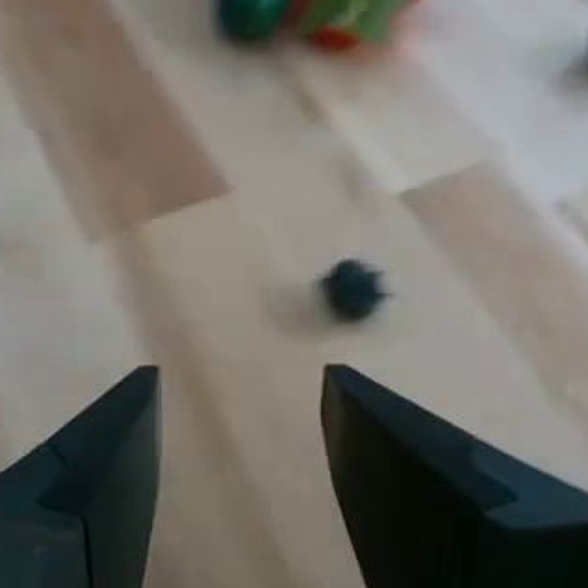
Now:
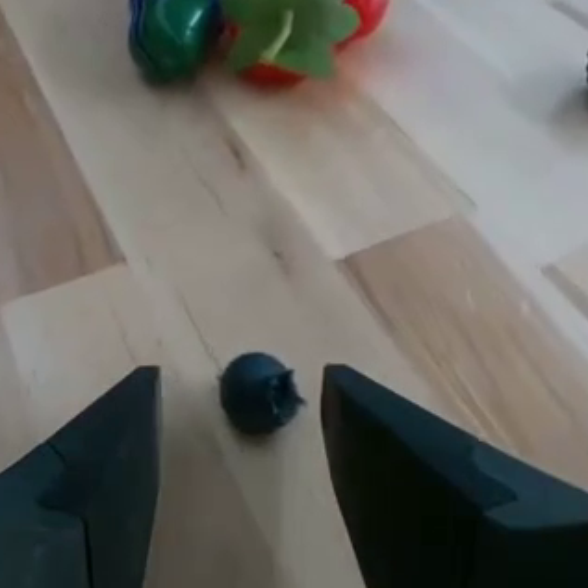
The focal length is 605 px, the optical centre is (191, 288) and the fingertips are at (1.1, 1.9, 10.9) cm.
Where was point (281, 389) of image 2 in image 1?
[369, 288]
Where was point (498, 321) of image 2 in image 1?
[525, 245]
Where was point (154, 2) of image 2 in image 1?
out of view
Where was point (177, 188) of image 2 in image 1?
[263, 132]
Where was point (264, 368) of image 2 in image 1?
[358, 272]
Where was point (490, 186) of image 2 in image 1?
[514, 136]
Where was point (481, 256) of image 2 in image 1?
[509, 194]
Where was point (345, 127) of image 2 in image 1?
[394, 83]
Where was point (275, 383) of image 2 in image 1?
[366, 281]
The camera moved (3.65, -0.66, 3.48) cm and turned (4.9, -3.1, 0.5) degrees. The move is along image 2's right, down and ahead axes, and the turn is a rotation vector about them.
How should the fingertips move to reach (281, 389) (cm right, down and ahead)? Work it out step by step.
Match in image 1: (369, 288)
Lens distortion: small
Without the rotation = (369, 288) rotated by (-4.9, 3.1, -0.5) degrees = (406, 339)
Shift in x = 406 - 281 = 125 px
Pixels from centre = 406 - 191 = 215 px
Depth = (focal length × move right - pixels from centre × move ahead) / shift = (605 × 3.65 - 215 × 3.48) / 125 = (2208.25 - 748.2) / 125 = 1460.05 / 125 = 11.7 cm
Right of the camera = (x - centre x) × depth / focal length = (281 - 191) × 11.7 / 605 = 1.7 cm
Down from the camera = (y - centre y) × depth / focal length = (389 - 288) × 11.7 / 605 = 2.0 cm
Offset = (right, down, depth) - fingertips = (1.7, 2.0, 11.7) - (1.1, 1.9, 10.9) = (0.6, 0.1, 0.8) cm
Between the fingers? maybe
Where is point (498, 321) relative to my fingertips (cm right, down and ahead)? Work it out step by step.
Match in image 1: (525, 245)
Lens distortion: small
Without the rotation = (525, 245) rotated by (-4.9, 3.1, -0.5) degrees = (568, 293)
Shift in x = 568 - 498 = 70 px
Pixels from centre = 568 - 191 = 377 px
Depth = (focal length × move right - pixels from centre × move ahead) / shift = (605 × 3.65 - 377 × 3.48) / 70 = (2208.25 - 1311.96) / 70 = 896.29 / 70 = 12.8 cm
Right of the camera = (x - centre x) × depth / focal length = (498 - 191) × 12.8 / 605 = 6.5 cm
Down from the camera = (y - centre y) × depth / focal length = (321 - 288) × 12.8 / 605 = 0.7 cm
Offset = (right, down, depth) - fingertips = (6.5, 0.7, 12.8) - (1.1, 1.9, 10.9) = (5.4, -1.2, 1.9) cm
Between the fingers? no
